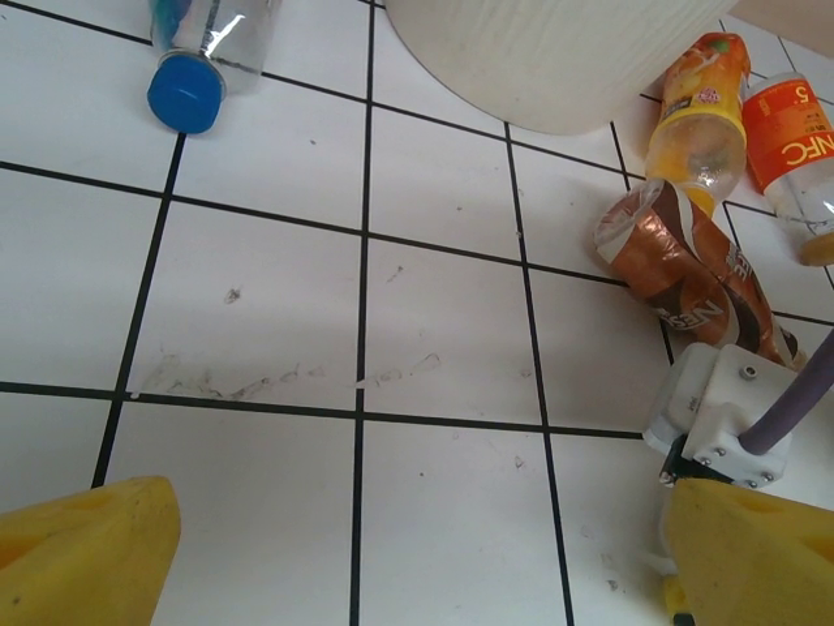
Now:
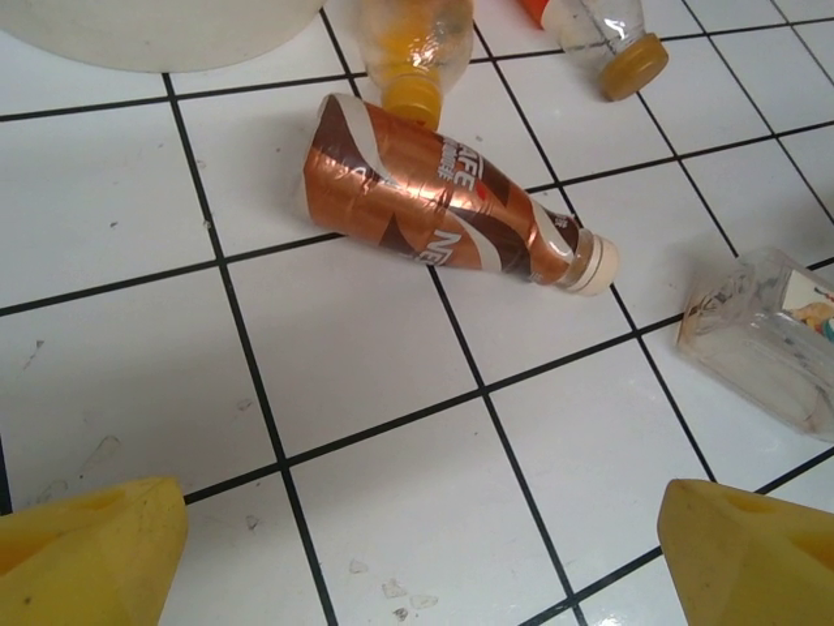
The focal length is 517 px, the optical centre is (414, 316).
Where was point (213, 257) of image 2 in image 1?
[519, 259]
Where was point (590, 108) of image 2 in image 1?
[789, 264]
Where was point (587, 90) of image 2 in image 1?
[787, 250]
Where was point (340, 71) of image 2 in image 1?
[618, 167]
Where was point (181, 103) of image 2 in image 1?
[513, 146]
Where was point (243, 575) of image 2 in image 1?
[506, 499]
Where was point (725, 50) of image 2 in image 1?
out of view
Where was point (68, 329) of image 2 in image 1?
[419, 267]
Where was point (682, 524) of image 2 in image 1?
on the gripper
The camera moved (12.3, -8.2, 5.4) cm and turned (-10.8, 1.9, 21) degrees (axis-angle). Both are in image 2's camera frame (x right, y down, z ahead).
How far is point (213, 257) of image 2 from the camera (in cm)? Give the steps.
Match in image 1: (519, 259)
Lens distortion: small
Corrected for the turn = (519, 259) rotated by (10.8, -1.9, -21) degrees = (459, 127)
Disparity in x = 459 - 213 = 246 px
Pixels from centre = 459 - 414 = 45 px
Depth = (focal length · move right - pixels from centre · move ahead) / disparity = (517 · 12.3 - 45 · 5.4) / 246 = (6359.1 - 243) / 246 = 6116.1 / 246 = 24.9 cm
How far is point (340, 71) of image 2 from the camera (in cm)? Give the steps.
Match in image 1: (618, 167)
Lens distortion: small
Corrected for the turn = (618, 167) rotated by (10.8, -1.9, -21) degrees = (526, -9)
Disparity in x = 526 - 340 = 186 px
Pixels from centre = 526 - 414 = 112 px
Depth = (focal length · move right - pixels from centre · move ahead) / disparity = (517 · 12.3 - 112 · 5.4) / 186 = (6359.1 - 604.8) / 186 = 5754.3 / 186 = 30.9 cm
